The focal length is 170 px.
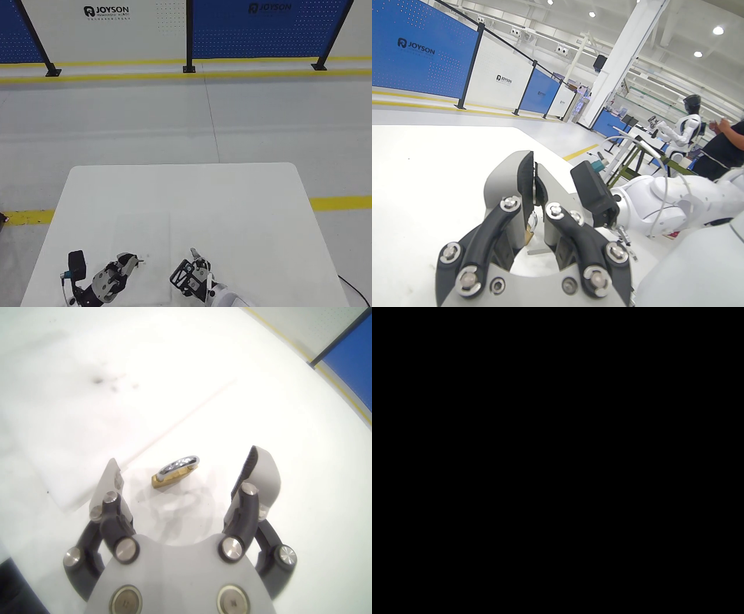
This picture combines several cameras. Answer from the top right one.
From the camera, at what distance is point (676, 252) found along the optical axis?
0.39 metres

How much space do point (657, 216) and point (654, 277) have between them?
0.578 ft

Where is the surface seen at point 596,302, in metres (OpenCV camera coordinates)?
(0.015, 0.054, 0.058)

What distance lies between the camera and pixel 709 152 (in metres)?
1.88

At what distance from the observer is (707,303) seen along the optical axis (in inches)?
9.69

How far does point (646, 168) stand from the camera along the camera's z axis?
5.48 meters

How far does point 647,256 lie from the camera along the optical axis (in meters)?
1.72

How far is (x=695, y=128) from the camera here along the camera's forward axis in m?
2.19

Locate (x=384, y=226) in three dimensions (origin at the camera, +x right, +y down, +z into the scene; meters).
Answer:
(-0.244, 0.101, 0.195)

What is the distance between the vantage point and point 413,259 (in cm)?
18.4

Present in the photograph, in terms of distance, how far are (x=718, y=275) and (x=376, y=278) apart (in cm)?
49.7

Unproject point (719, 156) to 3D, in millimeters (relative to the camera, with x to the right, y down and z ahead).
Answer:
(1651, 27, 1796)

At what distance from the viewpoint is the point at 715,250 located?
30.9cm

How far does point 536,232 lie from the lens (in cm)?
32.5
